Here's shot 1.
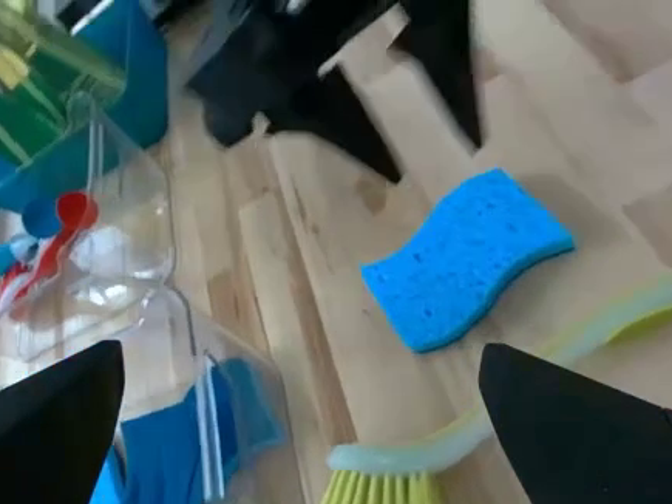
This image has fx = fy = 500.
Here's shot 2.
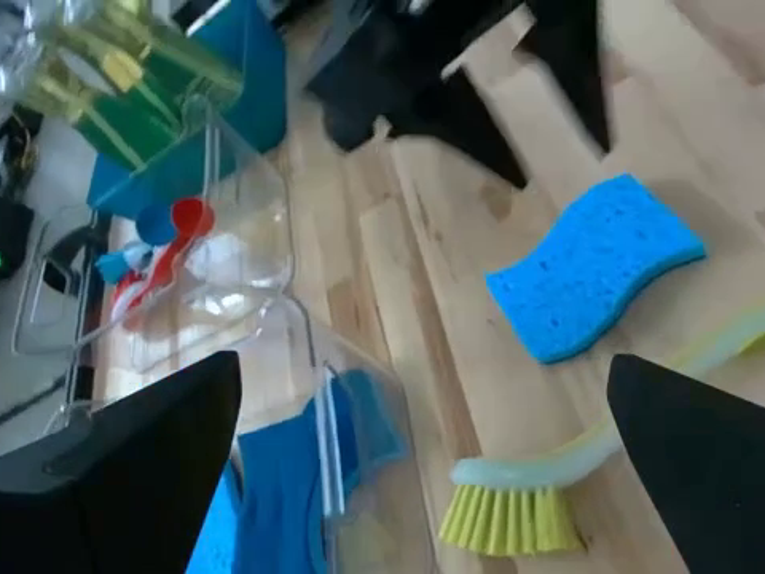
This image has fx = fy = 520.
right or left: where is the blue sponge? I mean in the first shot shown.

right

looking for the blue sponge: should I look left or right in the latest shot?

right

